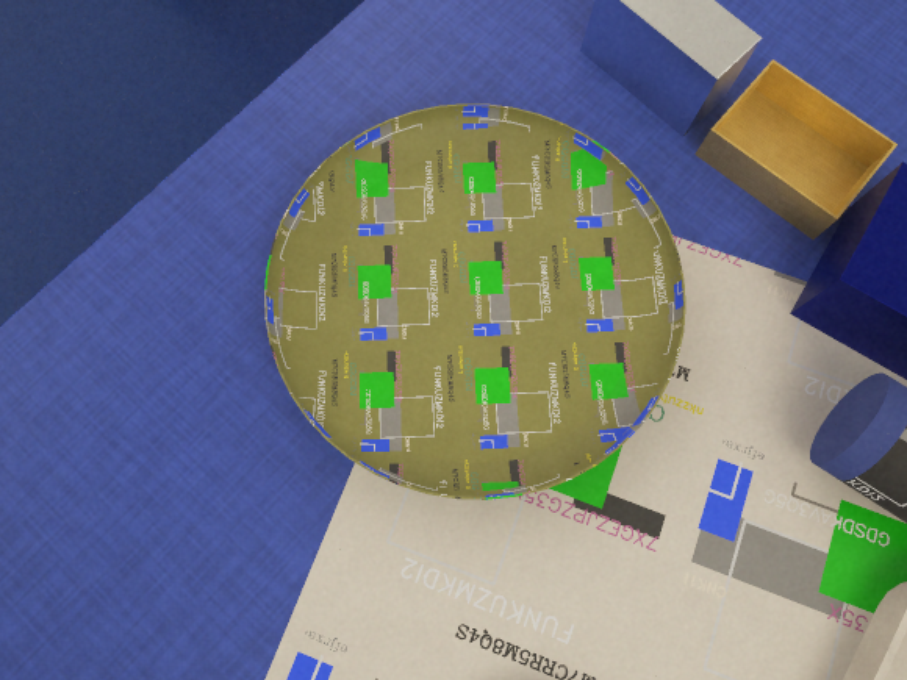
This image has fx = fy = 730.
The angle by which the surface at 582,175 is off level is 27°.
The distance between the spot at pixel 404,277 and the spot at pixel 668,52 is 0.206 m.
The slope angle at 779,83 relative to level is 90°.
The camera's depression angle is 73°.
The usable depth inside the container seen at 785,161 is 0.026 m.
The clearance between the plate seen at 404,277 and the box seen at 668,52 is 0.057 m.
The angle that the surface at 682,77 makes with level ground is 90°.
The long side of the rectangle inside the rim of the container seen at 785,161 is 0.088 m.
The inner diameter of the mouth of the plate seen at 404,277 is 0.243 m.
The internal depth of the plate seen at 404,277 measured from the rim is 0.021 m.
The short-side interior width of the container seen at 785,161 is 0.063 m.
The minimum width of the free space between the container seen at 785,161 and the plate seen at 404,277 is 0.056 m.
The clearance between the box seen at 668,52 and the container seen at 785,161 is 0.010 m.
